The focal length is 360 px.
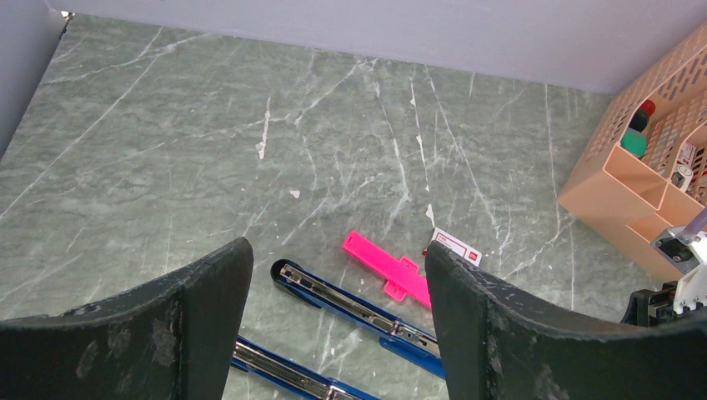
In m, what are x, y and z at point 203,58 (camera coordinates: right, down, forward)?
(-0.217, -0.209, 0.519)

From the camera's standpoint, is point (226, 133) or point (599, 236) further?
point (599, 236)

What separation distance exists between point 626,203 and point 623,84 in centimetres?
33.8

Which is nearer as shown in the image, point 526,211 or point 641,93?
point 526,211

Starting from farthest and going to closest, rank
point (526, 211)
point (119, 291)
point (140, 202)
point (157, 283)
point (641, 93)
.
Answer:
1. point (641, 93)
2. point (526, 211)
3. point (140, 202)
4. point (119, 291)
5. point (157, 283)

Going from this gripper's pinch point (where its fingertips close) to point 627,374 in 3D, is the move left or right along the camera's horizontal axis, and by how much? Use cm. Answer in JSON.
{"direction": "right", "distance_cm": 4.0}

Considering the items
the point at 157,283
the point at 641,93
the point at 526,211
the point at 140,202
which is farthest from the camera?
the point at 641,93

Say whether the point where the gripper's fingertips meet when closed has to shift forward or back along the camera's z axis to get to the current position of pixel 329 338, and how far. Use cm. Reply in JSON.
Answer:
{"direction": "forward", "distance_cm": 23.0}

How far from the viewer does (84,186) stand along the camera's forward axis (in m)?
0.399

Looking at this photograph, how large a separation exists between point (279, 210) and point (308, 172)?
66 millimetres

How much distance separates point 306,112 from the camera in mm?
513

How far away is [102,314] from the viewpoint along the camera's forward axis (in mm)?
71

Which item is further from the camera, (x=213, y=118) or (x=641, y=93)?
(x=641, y=93)

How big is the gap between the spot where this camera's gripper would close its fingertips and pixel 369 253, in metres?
0.267

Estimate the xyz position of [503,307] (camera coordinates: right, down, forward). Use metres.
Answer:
(0.033, 0.023, 0.078)

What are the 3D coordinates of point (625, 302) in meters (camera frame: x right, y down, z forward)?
(0.369, 0.136, 0.480)

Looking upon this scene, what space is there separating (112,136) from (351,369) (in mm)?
391

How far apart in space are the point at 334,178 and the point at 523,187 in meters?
0.286

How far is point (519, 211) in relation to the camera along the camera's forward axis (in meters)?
0.513

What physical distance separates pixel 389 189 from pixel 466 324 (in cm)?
39.1

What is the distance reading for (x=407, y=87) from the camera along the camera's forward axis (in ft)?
1.903

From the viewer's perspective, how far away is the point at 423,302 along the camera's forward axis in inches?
16.08

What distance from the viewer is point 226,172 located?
0.443 m

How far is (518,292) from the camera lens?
90 mm

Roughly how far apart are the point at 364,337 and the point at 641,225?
0.416 metres

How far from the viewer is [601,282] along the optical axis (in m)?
0.487

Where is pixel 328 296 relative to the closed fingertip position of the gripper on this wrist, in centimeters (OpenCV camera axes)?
(-1.9, 8.1, 22.6)
